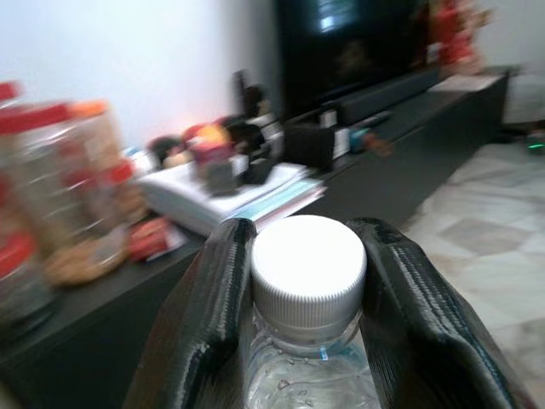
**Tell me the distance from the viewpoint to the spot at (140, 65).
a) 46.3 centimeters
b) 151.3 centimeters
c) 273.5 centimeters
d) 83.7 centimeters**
d

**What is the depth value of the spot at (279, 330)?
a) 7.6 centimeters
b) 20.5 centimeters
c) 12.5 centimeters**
a

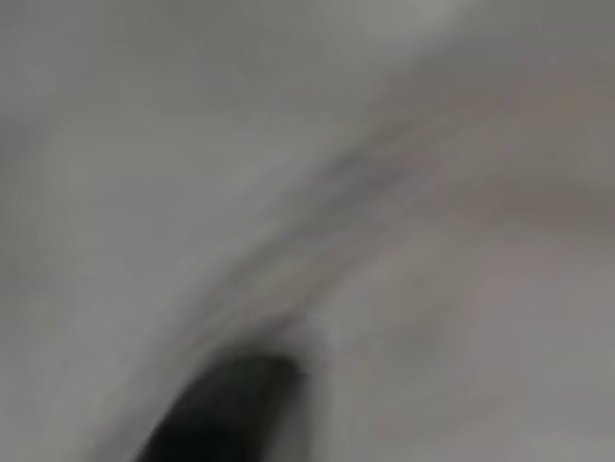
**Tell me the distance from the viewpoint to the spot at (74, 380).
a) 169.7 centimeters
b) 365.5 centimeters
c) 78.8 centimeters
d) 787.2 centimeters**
c

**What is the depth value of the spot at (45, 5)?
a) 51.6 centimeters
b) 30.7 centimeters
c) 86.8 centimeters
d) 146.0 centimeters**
c

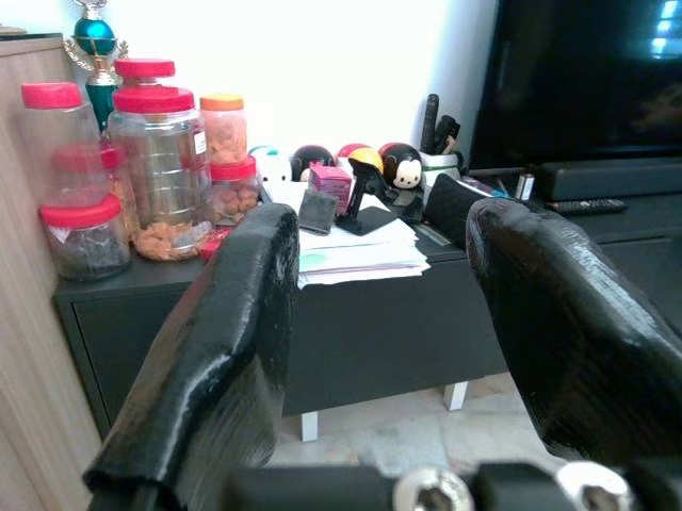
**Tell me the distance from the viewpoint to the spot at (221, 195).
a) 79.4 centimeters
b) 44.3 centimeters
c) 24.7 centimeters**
a

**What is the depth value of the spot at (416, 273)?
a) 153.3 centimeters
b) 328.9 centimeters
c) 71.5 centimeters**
c

